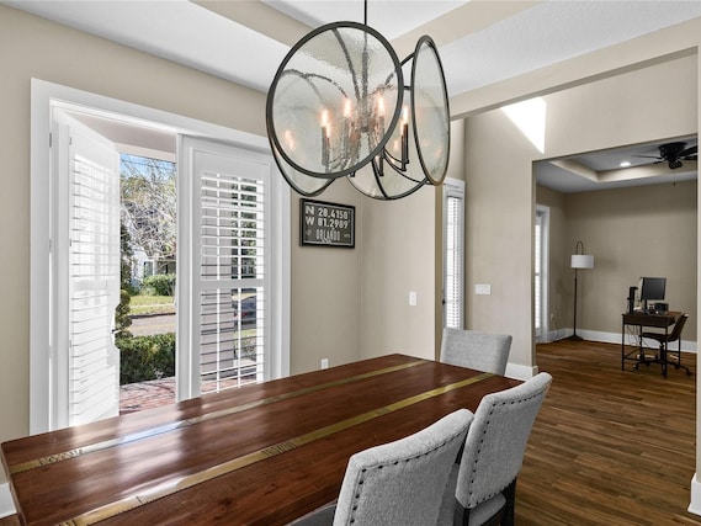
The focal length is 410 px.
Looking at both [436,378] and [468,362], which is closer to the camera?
[436,378]

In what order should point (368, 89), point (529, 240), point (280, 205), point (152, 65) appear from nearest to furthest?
1. point (368, 89)
2. point (152, 65)
3. point (280, 205)
4. point (529, 240)

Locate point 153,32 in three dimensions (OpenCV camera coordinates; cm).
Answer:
(-112, -131, 237)

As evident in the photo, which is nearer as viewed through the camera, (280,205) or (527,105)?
(280,205)

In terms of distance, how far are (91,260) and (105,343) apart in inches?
21.6

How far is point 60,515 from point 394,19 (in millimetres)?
2706

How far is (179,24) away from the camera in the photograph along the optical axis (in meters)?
2.28

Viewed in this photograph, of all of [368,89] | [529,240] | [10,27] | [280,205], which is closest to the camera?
[368,89]

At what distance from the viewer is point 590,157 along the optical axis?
18.5 feet

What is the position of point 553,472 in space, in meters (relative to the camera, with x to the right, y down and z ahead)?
(1.30, 1.34, 2.63)

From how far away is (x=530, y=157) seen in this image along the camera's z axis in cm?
479

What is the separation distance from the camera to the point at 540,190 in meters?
7.04

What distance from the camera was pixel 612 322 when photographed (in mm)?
7120

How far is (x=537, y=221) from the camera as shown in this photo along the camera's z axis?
23.1 feet

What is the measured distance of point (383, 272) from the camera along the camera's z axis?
13.0 feet

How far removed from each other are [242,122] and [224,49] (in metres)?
0.62

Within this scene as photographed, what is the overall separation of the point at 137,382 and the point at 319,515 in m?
4.80

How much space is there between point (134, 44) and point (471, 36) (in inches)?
78.8

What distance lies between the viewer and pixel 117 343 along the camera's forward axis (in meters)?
5.34

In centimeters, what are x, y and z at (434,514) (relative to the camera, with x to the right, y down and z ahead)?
(23, 70, 115)

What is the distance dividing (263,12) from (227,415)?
2137 mm

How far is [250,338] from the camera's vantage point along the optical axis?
3214 mm
